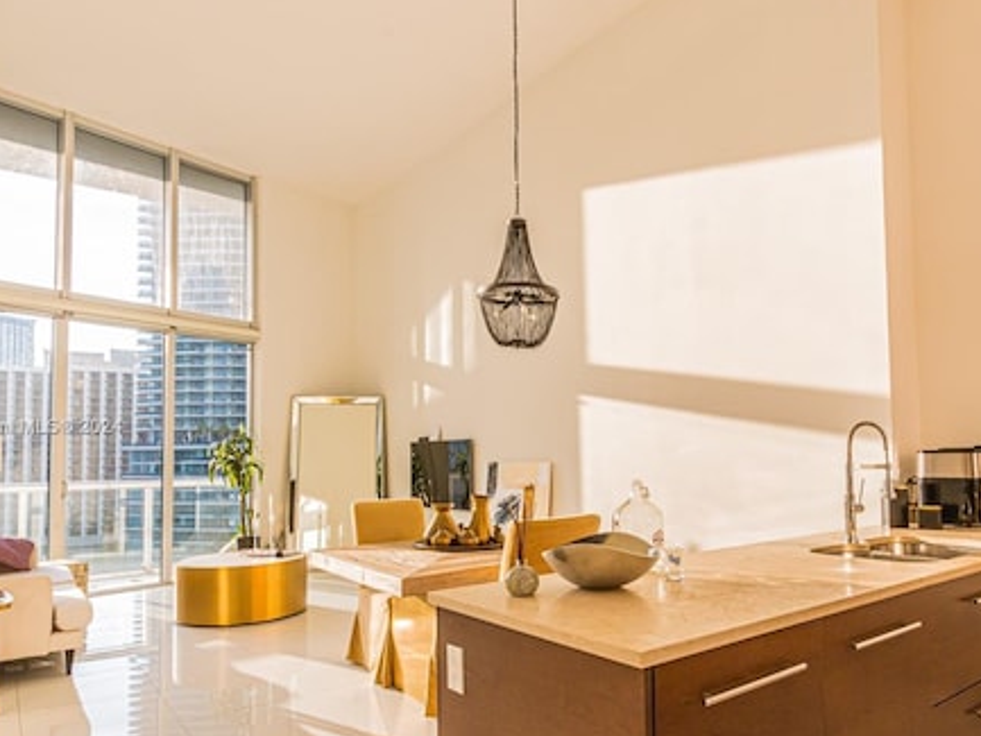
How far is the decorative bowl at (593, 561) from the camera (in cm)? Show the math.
Edge pixels: (558, 574), (656, 549)
Physical size ~ 25.6 cm
Size in pixels = sqrt((656 - 558)**2 + (574 - 549)**2) = 101 px
Focal length ~ 690 px
Distance = focal length * physical size / size in pixels = 690 * 25.6 / 101 = 174.9 cm
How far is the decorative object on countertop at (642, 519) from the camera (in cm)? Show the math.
Edge pixels: (611, 514), (667, 562)
Physical size ~ 21.5 cm
Size in pixels = sqrt((667 - 611)**2 + (562 - 514)**2) = 74 px
Distance = focal length * physical size / size in pixels = 690 * 21.5 / 74 = 200.5 cm
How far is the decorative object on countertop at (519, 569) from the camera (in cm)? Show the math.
Edge pixels: (525, 485), (532, 596)
Physical size ~ 27.1 cm
Size in pixels = sqrt((532 - 525)**2 + (596 - 485)**2) = 111 px
Distance = focal length * physical size / size in pixels = 690 * 27.1 / 111 = 168.5 cm
